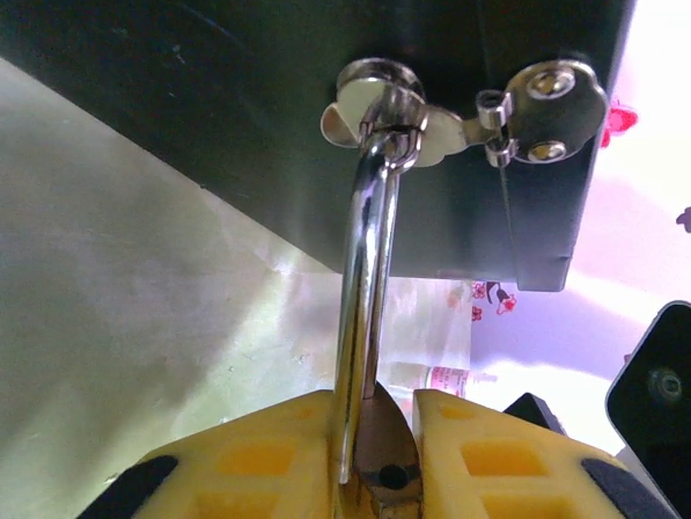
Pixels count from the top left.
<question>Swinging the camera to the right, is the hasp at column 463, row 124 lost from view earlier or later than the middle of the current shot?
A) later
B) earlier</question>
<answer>A</answer>
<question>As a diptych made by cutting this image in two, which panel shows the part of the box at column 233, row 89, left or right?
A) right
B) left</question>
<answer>B</answer>
